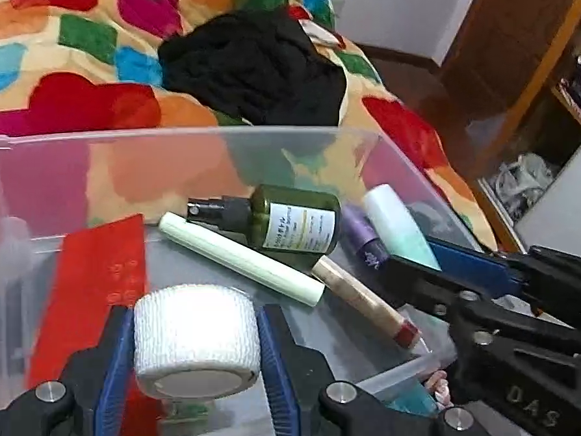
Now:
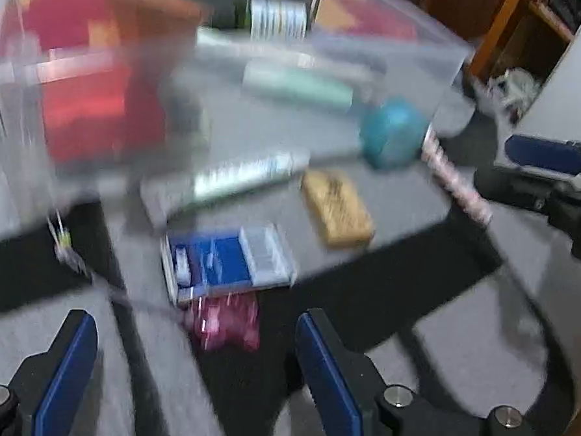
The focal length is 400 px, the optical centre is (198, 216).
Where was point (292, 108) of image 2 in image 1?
hidden
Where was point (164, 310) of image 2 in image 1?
out of view
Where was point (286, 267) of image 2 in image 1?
out of view
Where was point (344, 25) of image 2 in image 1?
hidden
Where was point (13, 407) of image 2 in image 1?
on the gripper
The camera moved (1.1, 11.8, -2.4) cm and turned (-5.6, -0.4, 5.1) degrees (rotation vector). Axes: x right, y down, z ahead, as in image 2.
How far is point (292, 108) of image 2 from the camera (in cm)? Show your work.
Same point in image 1: hidden, so can't triangulate
Estimated depth ≈ 17.7 cm
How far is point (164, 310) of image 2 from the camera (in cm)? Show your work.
Same point in image 1: out of view, so can't triangulate
Estimated depth ≈ 14.7 cm
